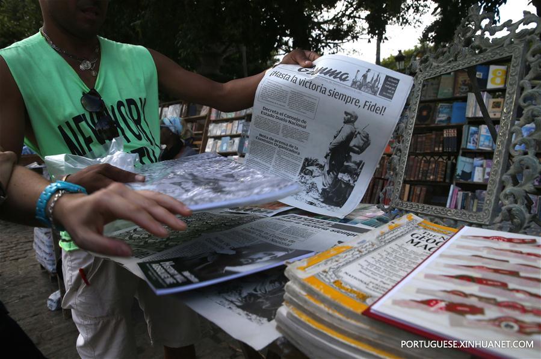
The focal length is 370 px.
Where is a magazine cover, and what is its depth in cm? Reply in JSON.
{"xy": [367, 263], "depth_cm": 41.0}
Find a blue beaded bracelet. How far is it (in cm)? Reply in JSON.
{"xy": [50, 193], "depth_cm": 41.2}
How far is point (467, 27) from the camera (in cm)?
61.5
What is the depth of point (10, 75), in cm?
61.2
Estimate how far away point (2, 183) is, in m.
0.438
